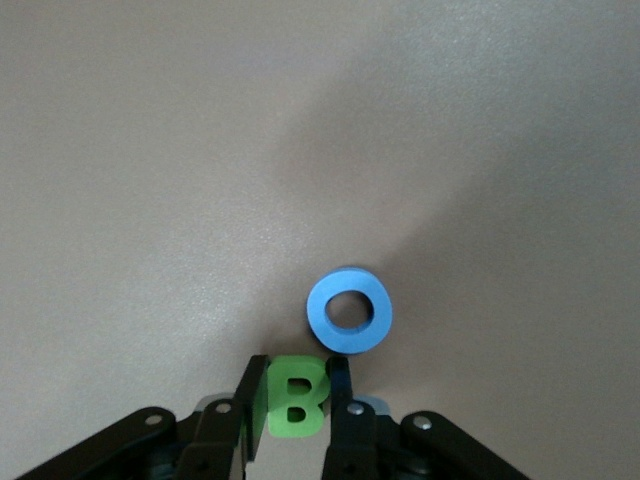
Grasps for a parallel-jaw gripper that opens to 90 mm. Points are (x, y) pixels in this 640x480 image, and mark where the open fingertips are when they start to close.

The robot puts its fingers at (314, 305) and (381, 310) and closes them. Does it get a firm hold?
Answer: No

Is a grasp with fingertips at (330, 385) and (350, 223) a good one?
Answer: Yes

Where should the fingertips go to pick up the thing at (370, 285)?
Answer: [[281, 304], [416, 310]]

